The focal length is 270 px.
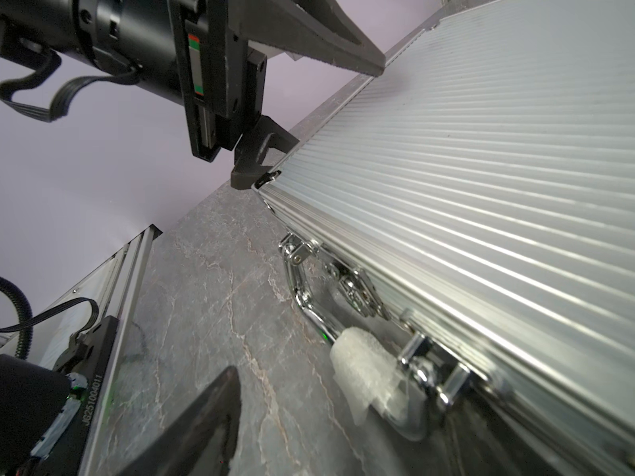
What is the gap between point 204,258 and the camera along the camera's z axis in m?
0.31

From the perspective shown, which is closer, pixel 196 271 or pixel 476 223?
pixel 476 223

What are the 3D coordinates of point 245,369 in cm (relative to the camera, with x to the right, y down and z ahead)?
(-4.5, 7.8, 17.4)

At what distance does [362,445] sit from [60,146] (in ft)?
1.80

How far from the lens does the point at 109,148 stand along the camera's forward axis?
1.449 feet

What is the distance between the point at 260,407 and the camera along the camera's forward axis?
0.495ft

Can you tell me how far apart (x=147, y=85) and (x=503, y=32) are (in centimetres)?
19.8

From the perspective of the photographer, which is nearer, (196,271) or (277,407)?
(277,407)

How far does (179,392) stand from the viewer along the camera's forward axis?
0.639ft

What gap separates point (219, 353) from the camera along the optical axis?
0.20 metres

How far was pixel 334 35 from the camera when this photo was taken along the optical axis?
0.13 metres

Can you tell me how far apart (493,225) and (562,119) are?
47 mm

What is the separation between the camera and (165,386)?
0.21 metres

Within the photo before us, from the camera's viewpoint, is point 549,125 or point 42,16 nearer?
point 549,125

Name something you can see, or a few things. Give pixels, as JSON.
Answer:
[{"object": "chrome handle", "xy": [364, 371]}]

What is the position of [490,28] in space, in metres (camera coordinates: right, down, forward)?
(0.102, -0.115, 0.147)

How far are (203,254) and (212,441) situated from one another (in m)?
0.26

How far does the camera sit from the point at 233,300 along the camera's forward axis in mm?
228
